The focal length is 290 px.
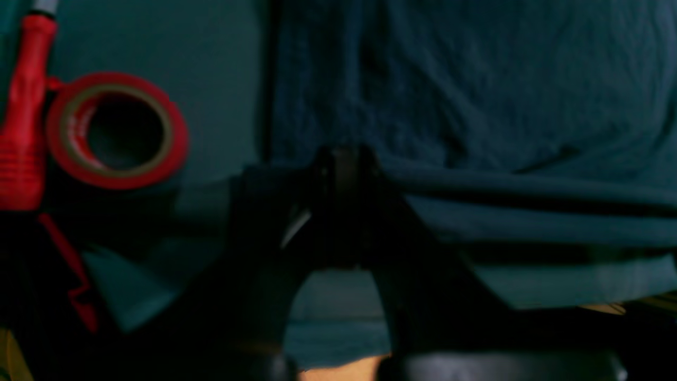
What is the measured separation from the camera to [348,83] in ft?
0.513

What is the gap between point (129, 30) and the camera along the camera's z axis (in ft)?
0.431

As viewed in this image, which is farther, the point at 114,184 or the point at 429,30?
the point at 429,30

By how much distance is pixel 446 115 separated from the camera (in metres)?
0.171

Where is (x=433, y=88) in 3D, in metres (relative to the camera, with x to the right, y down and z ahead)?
(0.053, -0.062, 0.168)

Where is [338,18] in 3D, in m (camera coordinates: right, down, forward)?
(-0.003, -0.095, 0.155)

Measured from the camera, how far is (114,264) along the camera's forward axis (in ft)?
0.424

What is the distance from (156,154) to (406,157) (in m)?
0.127

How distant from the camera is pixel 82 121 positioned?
0.389 feet

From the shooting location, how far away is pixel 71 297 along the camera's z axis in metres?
0.115

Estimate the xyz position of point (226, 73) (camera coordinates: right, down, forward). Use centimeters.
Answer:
(-6.0, -6.1, 14.6)

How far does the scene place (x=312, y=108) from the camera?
0.496 feet

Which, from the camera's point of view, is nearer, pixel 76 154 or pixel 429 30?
pixel 76 154

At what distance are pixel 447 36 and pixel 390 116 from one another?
66 millimetres

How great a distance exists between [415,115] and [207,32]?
118 millimetres

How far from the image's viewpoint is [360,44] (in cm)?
15.9

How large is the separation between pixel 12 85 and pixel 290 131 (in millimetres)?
110

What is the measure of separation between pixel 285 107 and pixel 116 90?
0.236ft

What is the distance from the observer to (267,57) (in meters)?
0.152

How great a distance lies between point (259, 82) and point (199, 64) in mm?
29
